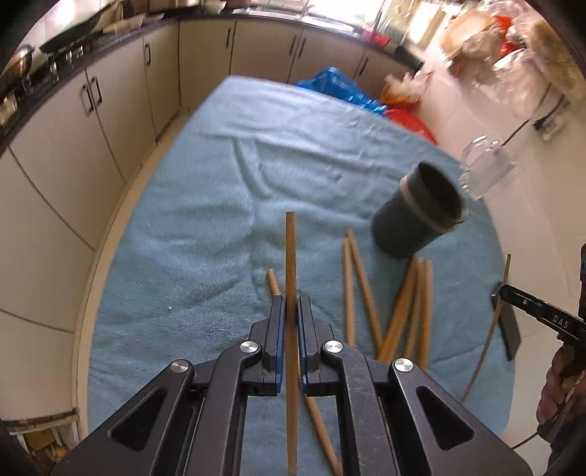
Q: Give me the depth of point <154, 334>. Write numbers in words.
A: Sixteen centimetres.
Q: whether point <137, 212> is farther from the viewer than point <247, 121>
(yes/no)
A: No.
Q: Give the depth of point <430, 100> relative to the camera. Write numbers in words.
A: Eighty-one centimetres.
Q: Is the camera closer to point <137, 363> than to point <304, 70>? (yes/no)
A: Yes.
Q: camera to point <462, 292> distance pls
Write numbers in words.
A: Twenty-eight centimetres.
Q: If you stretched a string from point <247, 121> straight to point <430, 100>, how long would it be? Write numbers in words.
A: One hundred seven centimetres.
